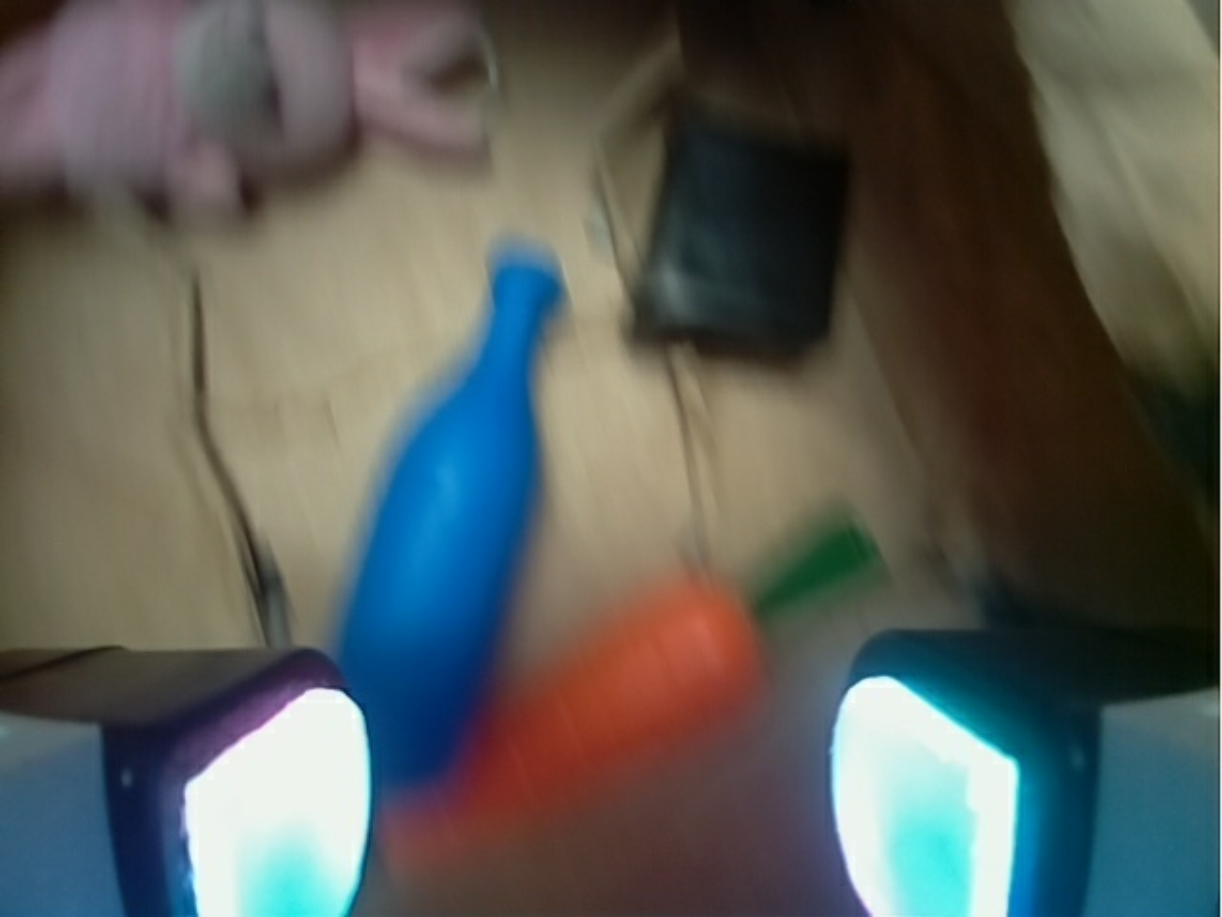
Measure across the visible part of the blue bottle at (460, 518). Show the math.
Actual span ≈ 3.1 cm
Edge pixels: (383, 497), (526, 537)
Apparent span = √((526 - 383)² + (537 - 497)²) = 148 px
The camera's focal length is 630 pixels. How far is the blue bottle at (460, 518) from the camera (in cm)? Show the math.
Distance = focal length · actual span / apparent span = 630 · 3.1 / 148 = 13.2 cm
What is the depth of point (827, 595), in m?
0.152
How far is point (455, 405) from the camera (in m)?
0.132
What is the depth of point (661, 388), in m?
0.154
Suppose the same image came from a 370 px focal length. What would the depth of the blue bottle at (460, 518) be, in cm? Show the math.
Distance = focal length · actual span / apparent span = 370 · 3.1 / 148 = 7.8 cm
